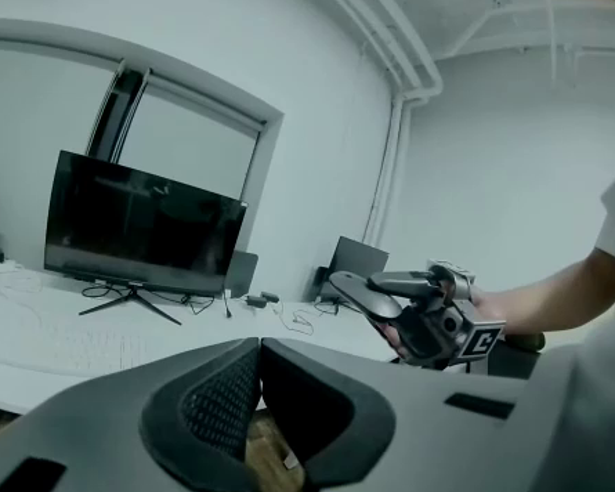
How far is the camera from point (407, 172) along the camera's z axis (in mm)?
1908

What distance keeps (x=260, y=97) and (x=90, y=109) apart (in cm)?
82.1

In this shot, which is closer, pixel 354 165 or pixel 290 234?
pixel 290 234

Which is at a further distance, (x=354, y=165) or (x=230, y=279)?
(x=354, y=165)

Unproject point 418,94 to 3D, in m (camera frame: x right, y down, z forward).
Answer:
(1.104, -1.381, 1.653)

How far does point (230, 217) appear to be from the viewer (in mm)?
662

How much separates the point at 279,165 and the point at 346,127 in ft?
2.218

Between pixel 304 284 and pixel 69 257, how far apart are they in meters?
1.256

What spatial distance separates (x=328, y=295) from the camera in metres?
1.275

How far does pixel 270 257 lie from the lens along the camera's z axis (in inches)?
45.11

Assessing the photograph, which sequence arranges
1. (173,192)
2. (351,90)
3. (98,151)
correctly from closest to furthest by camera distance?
1. (173,192)
2. (98,151)
3. (351,90)

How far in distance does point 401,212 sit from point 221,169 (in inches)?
63.06

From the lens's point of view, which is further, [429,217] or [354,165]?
[429,217]

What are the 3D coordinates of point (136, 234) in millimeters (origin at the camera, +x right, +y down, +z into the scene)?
(-498, -31, 482)

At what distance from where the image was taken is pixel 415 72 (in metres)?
1.451

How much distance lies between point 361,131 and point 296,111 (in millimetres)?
673

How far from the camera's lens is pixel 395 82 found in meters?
1.678

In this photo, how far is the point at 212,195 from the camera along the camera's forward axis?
23.67 inches

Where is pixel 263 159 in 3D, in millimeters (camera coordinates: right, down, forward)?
(-231, -477, 1071)

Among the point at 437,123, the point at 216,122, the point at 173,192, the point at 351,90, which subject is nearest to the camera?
the point at 173,192

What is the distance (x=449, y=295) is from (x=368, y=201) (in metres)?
1.577

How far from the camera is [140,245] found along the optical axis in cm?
49.7

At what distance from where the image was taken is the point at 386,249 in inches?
75.50
